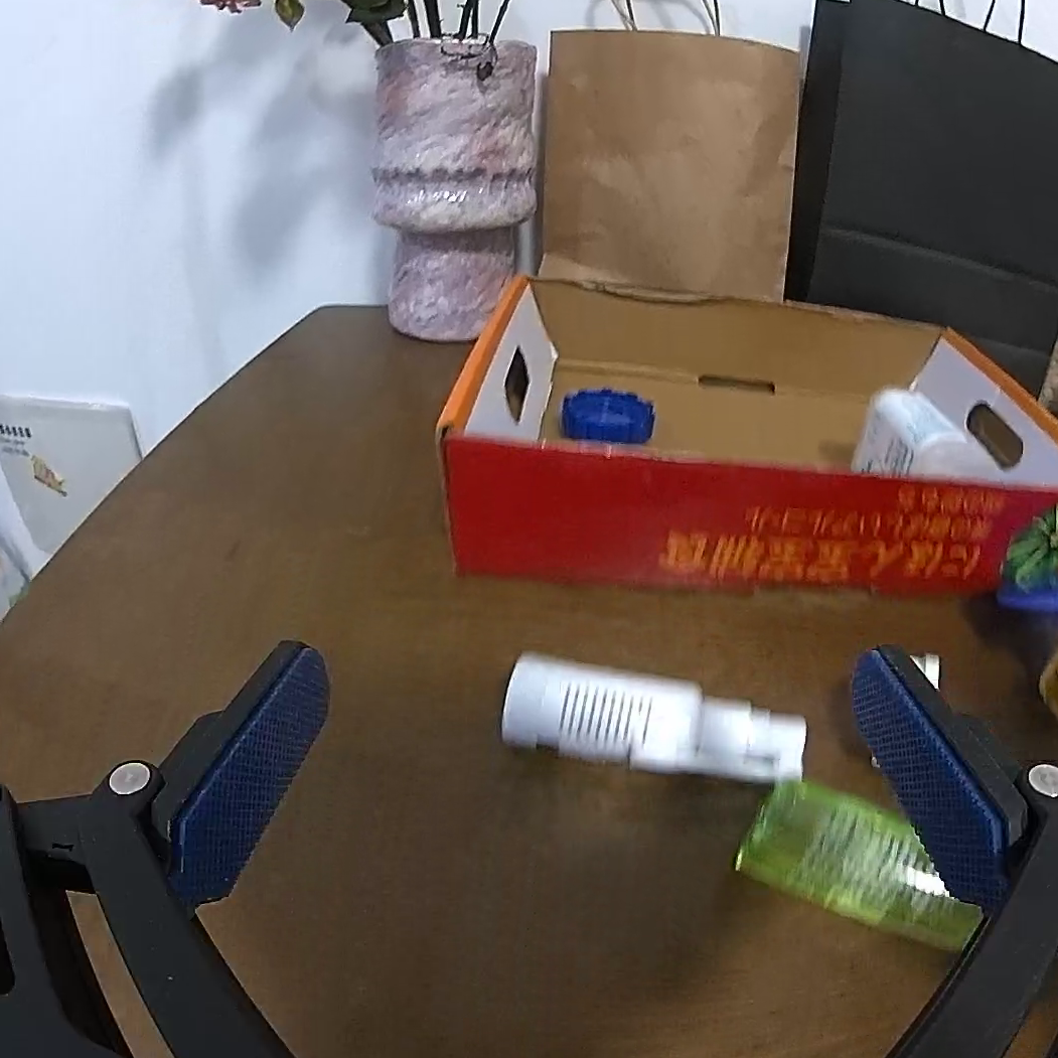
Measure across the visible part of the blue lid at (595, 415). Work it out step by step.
True size ≈ 5.4 cm
Opposite edges: (559, 413), (655, 419)
Size in pixels = √((655 - 559)² + (419 - 413)²) = 96 px
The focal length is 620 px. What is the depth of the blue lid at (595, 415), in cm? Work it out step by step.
Distance = focal length · true size / size in pixels = 620 · 5.4 / 96 = 34.9 cm
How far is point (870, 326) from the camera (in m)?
0.415
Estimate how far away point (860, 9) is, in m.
0.327
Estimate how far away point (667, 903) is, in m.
0.145
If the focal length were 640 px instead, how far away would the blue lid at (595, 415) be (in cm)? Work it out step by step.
Distance = focal length · true size / size in pixels = 640 · 5.4 / 96 = 36.0 cm
